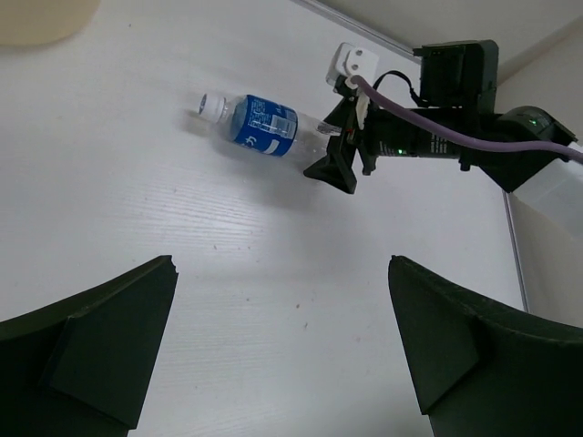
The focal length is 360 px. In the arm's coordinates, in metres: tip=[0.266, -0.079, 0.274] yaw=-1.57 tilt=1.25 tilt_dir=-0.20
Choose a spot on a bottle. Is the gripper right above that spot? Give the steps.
Bottle: pixel (251, 122)
Spot straight below the gripper: (155, 306)
Gap right in the picture ≈ 0.074 m
Gap up in the picture ≈ 0.208 m
Picture right, in the arm's axes = (cos(yaw), sin(yaw)) = (cos(-1.57), sin(-1.57)) = (0.001, -1.000)
Picture up, in the arm's axes = (-sin(yaw), cos(yaw)) = (1.000, 0.001)
Move = gap right · picture right + gap up · picture up = 0.074 · (0.001, -1.000) + 0.208 · (1.000, 0.001) = (0.208, -0.074) m
Goal = tip + move = (0.266, -0.079) + (0.208, -0.074) = (0.474, -0.153) m
Distance to move = √(0.208² + (-0.074)²) = 0.221 m
Lined up (within 0.02 m)? 0.221 ≥ 0.02, so no
